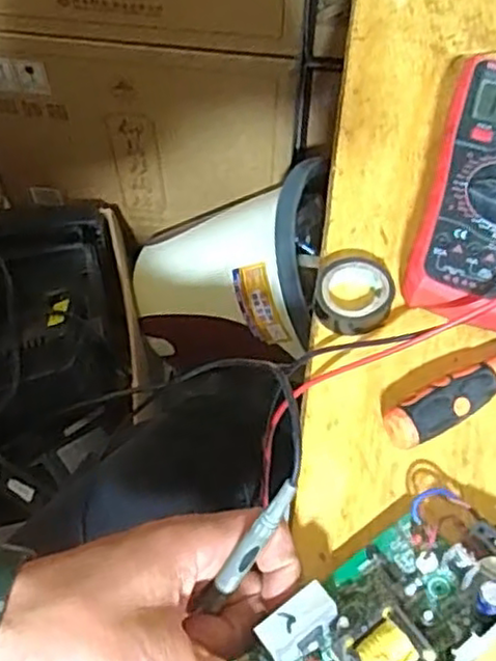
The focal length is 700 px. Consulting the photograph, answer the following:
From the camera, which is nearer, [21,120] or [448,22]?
[448,22]

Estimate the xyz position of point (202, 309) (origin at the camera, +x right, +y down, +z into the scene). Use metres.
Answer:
(-0.053, -0.024, 0.845)

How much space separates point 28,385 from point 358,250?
1.413 ft

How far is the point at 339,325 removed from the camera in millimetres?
413

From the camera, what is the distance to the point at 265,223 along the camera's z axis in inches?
32.12

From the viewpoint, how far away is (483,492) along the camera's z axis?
375 millimetres

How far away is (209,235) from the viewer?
863 millimetres

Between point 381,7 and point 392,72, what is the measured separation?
7.2cm

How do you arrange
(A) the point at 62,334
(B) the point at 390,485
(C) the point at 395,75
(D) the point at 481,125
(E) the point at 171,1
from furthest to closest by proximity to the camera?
(A) the point at 62,334
(E) the point at 171,1
(C) the point at 395,75
(D) the point at 481,125
(B) the point at 390,485

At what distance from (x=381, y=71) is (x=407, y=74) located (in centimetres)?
2.0

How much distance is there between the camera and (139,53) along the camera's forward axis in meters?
0.742

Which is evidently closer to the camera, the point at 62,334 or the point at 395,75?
the point at 395,75

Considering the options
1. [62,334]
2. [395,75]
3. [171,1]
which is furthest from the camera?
[62,334]

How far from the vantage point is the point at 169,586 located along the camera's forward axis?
0.292m

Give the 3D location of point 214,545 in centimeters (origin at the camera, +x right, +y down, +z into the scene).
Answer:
(-1.4, 9.5, 31.1)

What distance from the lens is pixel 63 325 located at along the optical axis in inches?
30.64

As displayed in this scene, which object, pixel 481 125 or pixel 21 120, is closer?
pixel 481 125

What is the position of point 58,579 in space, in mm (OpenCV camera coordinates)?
(-77, 103, 293)

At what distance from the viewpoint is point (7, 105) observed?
0.826 m

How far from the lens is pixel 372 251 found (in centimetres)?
45.5

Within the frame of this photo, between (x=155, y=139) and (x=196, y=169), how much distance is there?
2.66 inches

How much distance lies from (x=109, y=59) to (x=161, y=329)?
325mm

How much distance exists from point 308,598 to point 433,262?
7.87 inches
